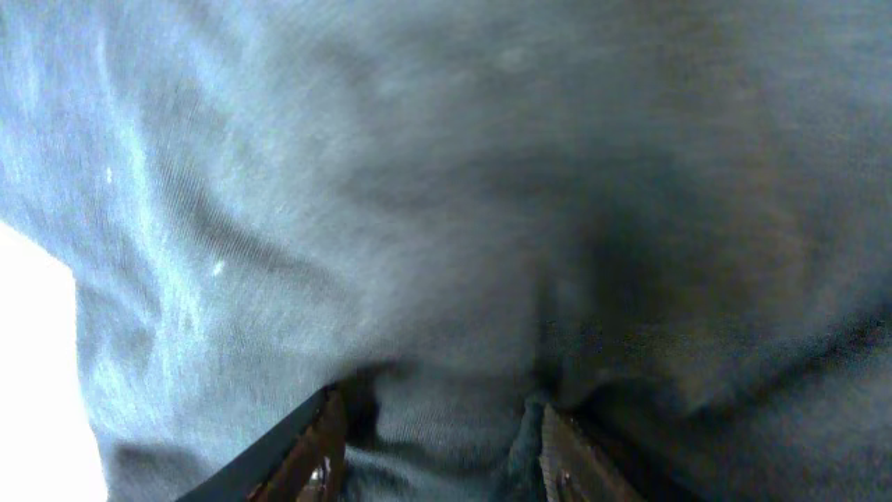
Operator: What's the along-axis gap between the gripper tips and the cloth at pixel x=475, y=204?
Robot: Roughly 0.006 metres ahead of the tips.
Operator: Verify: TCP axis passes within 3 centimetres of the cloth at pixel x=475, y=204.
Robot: no
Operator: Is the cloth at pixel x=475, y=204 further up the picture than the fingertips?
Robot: Yes.
